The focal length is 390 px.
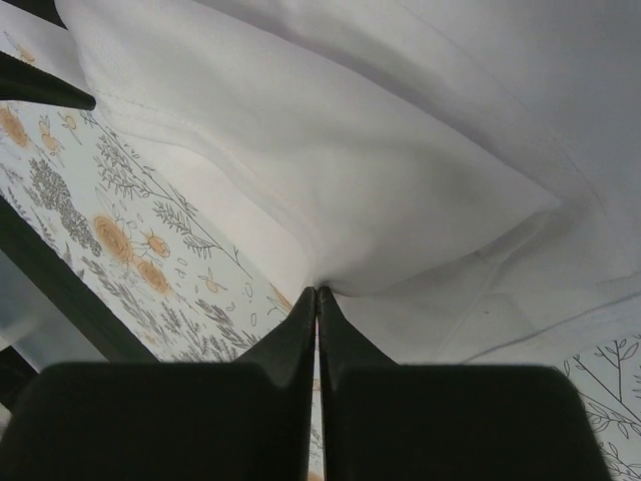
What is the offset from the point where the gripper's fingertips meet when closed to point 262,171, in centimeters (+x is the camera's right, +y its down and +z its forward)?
(-2.4, -5.1, 2.4)

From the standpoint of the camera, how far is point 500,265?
0.140 m

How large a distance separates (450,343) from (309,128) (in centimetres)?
11.0

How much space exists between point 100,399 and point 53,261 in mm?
427

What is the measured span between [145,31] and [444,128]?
10.7 centimetres

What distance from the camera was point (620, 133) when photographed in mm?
104

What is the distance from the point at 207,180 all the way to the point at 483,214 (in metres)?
0.131

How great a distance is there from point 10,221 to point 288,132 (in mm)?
379

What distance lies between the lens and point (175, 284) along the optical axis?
0.276 meters

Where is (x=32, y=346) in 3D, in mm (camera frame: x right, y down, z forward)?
(-482, 169, 651)

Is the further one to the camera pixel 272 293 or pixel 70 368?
pixel 272 293

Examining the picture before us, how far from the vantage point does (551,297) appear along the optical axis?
0.449 feet

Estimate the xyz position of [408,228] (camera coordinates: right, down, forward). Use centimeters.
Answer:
(3.3, -0.6, 14.8)

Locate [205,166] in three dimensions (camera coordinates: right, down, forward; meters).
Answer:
(-0.056, -0.038, 0.192)

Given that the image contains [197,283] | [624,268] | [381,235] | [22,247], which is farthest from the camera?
[22,247]

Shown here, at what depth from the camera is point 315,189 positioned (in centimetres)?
16.3

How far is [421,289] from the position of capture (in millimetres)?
166

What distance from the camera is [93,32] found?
0.463 ft

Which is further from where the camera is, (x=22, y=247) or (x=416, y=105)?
(x=22, y=247)

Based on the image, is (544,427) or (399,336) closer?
(544,427)

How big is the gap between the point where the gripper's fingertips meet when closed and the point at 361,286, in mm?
31

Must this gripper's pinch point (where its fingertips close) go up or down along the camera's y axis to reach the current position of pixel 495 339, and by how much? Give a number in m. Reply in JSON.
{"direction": "down", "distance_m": 0.019}

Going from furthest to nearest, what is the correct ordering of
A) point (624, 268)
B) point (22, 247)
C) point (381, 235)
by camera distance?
point (22, 247) > point (381, 235) > point (624, 268)

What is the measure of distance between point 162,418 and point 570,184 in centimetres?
12.6

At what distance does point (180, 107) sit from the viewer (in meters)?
0.161

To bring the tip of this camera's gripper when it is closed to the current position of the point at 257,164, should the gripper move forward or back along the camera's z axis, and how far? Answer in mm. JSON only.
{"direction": "forward", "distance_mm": 23}

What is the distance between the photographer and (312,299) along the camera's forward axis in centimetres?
12.9
